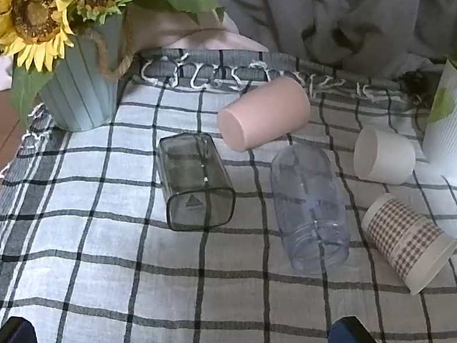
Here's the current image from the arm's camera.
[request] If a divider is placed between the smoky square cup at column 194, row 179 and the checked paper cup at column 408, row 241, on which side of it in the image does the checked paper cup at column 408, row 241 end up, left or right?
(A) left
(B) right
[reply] B
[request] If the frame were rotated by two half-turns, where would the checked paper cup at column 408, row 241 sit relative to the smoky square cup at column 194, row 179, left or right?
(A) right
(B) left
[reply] A
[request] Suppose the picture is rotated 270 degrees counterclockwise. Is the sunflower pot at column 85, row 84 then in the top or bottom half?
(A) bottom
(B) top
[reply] B
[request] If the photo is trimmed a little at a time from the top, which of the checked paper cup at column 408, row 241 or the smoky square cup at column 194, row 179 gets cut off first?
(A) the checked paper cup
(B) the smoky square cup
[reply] B
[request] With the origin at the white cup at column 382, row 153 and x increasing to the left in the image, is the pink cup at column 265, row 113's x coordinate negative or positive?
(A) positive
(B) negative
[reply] A
